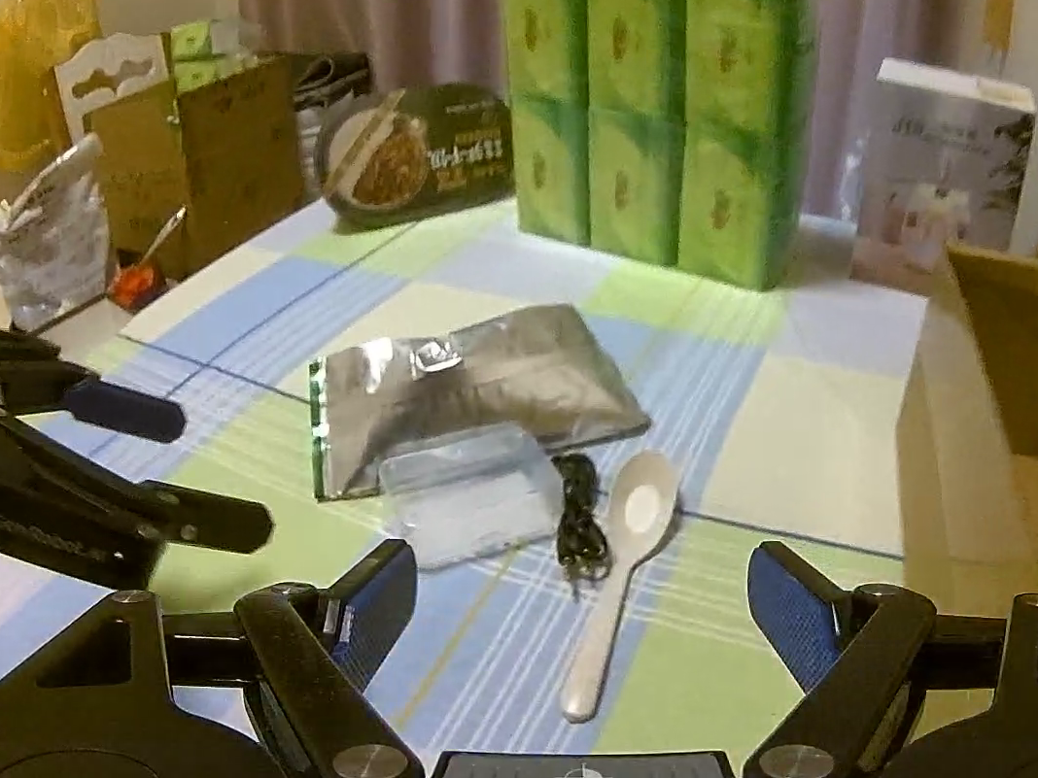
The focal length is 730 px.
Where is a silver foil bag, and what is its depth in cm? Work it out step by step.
Position in the image: (533, 367)
Opposite edges: (313, 430), (612, 362)
Size in pixels = √((612 - 313)² + (430 - 362)²) = 307 px
Physical size ≈ 17.6 cm
Distance from the camera = focal length · physical size / size in pixels = 730 · 17.6 / 307 = 41.9 cm
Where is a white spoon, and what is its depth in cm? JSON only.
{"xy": [645, 486], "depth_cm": 36.7}
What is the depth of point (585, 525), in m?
0.350
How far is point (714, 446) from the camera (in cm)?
41.2
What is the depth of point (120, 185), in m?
1.103
